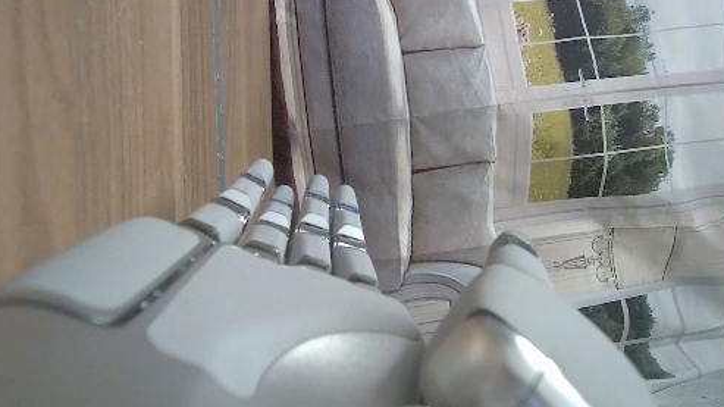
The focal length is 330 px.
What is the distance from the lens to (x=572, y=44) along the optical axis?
0.56 m

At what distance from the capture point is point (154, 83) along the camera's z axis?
19.4cm

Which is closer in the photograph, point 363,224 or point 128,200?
point 128,200

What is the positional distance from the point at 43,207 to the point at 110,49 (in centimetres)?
7.7

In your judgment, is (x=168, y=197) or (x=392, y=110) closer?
(x=168, y=197)

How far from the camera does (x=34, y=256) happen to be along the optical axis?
11.6 centimetres

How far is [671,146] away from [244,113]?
726mm

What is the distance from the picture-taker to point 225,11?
32.1 centimetres

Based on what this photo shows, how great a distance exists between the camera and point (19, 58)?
4.32 inches

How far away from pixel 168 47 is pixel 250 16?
9.94 inches

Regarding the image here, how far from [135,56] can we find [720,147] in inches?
35.07

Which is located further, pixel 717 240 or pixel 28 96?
pixel 717 240

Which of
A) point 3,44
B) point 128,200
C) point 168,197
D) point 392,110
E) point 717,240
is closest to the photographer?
point 3,44

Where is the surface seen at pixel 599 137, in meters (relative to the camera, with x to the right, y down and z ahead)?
(0.416, -0.107, 0.554)

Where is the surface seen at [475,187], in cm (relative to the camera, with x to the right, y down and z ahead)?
(20.5, -2.7, 58.2)

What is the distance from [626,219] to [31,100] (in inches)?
30.62

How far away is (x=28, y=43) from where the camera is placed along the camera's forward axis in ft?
0.37

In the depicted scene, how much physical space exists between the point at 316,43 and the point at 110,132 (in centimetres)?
44.9

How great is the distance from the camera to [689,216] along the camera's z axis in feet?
1.93

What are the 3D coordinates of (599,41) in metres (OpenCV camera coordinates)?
(0.426, -0.267, 0.562)

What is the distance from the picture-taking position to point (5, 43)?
10.4 cm

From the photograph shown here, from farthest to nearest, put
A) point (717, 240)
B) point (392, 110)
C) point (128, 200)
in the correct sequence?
point (717, 240) > point (392, 110) > point (128, 200)

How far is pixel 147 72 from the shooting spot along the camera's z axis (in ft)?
0.61
